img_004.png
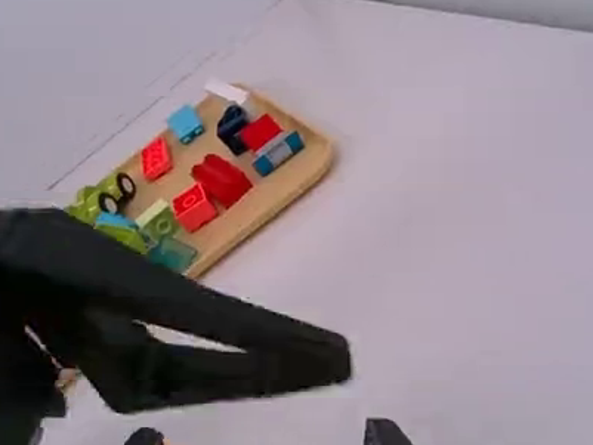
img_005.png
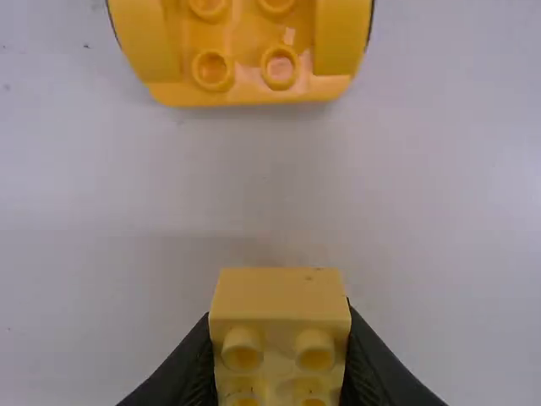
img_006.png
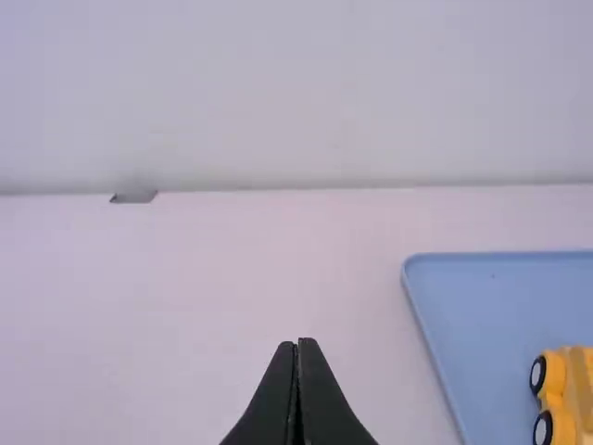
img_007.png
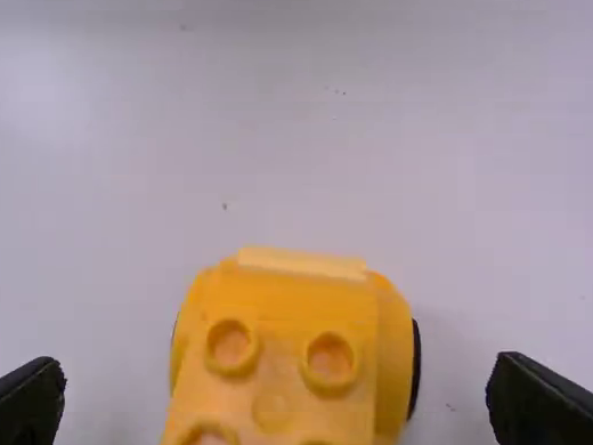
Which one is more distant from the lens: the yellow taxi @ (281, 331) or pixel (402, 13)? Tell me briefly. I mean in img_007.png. I think pixel (402, 13).
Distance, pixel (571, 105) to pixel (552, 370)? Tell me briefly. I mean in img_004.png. That's roughly 20.1 centimeters.
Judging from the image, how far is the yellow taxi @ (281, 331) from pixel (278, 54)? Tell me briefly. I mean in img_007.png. Somewhere around 16.9 centimeters.
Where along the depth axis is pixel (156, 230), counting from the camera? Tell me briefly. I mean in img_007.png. That's 15.8 centimeters.
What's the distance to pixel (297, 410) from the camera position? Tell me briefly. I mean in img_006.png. The camera is 7.5 centimeters from pixel (297, 410).
